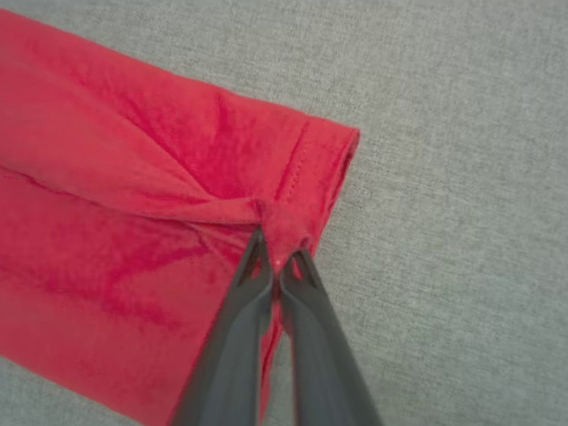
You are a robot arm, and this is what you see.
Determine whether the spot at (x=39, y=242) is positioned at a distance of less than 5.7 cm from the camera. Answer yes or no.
No.
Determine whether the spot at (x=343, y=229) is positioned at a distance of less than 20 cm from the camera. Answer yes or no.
Yes.
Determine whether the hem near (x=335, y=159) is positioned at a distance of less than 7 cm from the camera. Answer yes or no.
No.
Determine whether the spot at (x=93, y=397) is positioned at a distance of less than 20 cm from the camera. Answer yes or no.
Yes.
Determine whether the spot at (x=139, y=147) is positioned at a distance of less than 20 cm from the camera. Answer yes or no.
Yes.
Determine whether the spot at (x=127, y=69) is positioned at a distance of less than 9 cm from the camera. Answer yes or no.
No.
